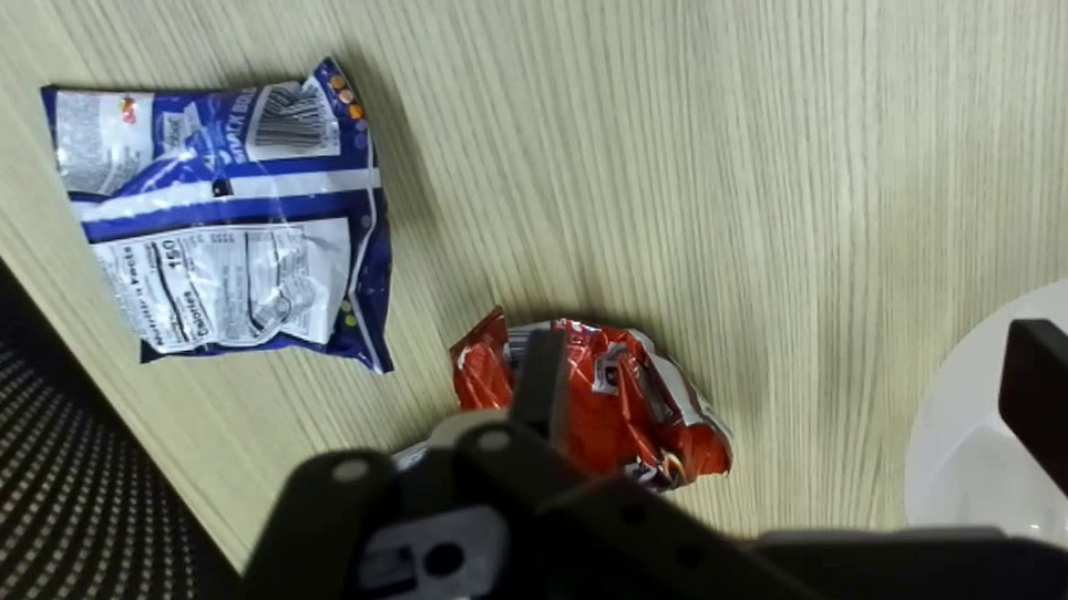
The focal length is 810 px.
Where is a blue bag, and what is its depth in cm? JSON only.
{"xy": [221, 182], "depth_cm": 31.6}
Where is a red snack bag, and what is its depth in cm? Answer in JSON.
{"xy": [649, 436], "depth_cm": 34.2}
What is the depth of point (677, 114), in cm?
33.5
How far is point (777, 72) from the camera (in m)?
0.324
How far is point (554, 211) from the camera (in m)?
0.364
